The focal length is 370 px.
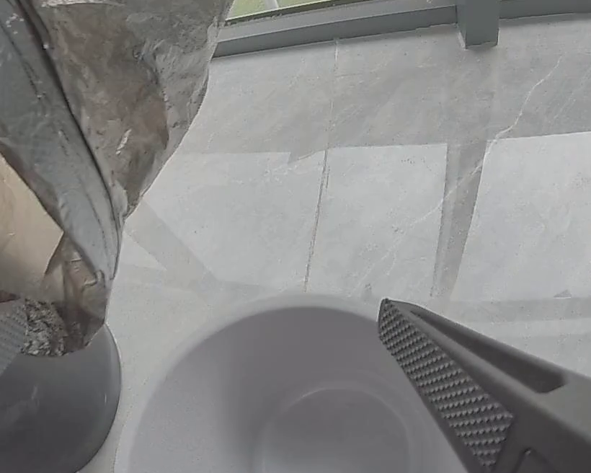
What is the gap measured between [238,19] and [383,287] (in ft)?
2.317

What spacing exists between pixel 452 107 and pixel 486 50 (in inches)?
6.80

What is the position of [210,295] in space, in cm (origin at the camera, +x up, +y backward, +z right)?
(-8.8, -54.3, -11.9)

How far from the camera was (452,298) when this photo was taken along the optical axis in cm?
47.3

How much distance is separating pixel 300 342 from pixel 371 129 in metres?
0.438

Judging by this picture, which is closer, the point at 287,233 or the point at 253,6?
the point at 287,233

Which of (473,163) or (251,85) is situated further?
(251,85)

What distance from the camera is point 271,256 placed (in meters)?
0.555

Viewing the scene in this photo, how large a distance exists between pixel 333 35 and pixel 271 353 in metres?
0.702

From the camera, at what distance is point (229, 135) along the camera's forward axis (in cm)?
69.6

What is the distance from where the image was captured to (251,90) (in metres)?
0.747

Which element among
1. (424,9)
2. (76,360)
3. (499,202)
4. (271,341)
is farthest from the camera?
(424,9)

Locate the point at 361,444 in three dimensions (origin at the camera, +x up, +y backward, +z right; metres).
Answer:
(-0.221, -0.400, 0.076)

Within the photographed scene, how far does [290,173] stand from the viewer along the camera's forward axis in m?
0.621

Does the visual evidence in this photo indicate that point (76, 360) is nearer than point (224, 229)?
Yes

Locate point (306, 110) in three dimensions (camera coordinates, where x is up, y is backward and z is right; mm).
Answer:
(232, -680, 27)

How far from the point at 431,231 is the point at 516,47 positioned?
1.390ft

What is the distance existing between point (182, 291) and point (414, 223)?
344mm

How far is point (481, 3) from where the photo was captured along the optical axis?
58.1 cm

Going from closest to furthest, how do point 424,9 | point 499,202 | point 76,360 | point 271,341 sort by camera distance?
point 271,341, point 76,360, point 499,202, point 424,9

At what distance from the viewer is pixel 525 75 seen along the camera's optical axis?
1.950ft

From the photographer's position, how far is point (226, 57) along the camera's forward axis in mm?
833

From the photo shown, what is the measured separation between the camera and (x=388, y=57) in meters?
0.698
